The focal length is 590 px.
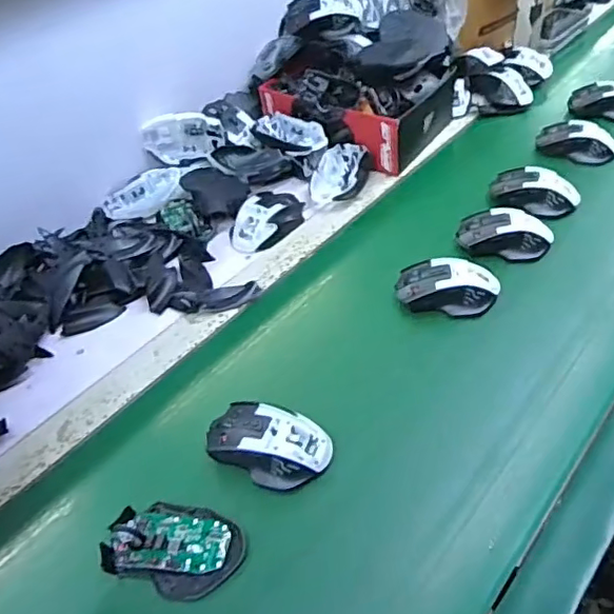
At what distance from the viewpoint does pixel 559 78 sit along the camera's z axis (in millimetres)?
1028

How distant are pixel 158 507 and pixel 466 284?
383 millimetres

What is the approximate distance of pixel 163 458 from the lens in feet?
1.902

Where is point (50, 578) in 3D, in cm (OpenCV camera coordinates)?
(-20.6, 22.1, 50.2)

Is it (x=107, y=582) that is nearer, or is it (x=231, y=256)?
(x=107, y=582)

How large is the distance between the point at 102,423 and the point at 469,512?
0.374m

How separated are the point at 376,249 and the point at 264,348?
19.4 centimetres

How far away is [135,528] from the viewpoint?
516 millimetres

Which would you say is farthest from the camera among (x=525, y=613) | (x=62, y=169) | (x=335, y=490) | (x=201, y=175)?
(x=62, y=169)

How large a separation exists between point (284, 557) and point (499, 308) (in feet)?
1.268

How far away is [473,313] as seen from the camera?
66.2 centimetres

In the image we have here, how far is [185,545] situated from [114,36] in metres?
0.799

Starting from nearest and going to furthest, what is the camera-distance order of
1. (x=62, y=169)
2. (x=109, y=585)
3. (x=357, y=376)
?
1. (x=109, y=585)
2. (x=357, y=376)
3. (x=62, y=169)

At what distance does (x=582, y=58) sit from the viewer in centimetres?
109.5

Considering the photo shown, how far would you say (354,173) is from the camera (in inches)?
32.84

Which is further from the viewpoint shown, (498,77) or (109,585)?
(498,77)

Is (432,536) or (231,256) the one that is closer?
(432,536)

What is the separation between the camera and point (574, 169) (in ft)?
2.786

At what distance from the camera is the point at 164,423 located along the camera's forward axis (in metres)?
0.606

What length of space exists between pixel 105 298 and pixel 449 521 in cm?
47.7

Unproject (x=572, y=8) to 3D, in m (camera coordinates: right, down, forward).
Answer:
(0.545, -0.610, 1.185)

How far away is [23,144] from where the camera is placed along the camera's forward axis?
912 mm

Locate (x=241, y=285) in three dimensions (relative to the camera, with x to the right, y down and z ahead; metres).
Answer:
(-0.076, -0.024, 0.731)
